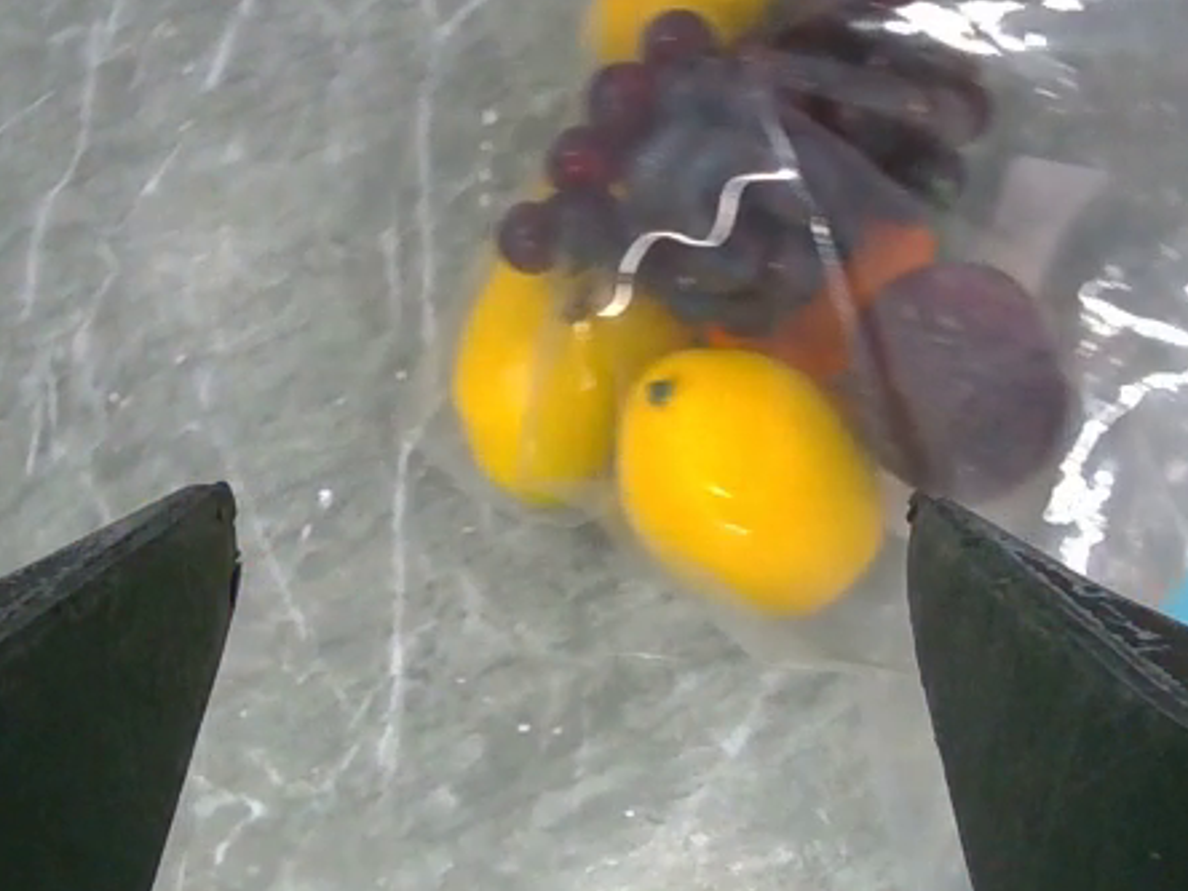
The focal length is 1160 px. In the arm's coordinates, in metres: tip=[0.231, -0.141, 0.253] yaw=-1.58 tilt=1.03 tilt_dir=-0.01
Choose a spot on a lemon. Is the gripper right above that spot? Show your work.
Lemon: pixel (747, 477)
Where the gripper would land: (599, 531)
Error right in the image ≈ 0.037 m
Error up in the image ≈ 0.012 m
Image right, in the arm's axes = (cos(yaw), sin(yaw)) = (cos(-1.58), sin(-1.58)) = (-0.009, -1.000)
Image up, in the arm's axes = (-sin(yaw), cos(yaw)) = (1.000, -0.009)
Move = error right × image right + error up × image up = 0.037 × (-0.009, -1.000) + 0.012 × (1.000, -0.009) = (0.012, -0.037) m
New position = tip + move = (0.231, -0.141) + (0.012, -0.037) = (0.243, -0.178) m
Distance to move = √(0.012² + (-0.037)²) = 0.039 m
Lined up (within 0.02 m)? 0.039 ≥ 0.02, so no
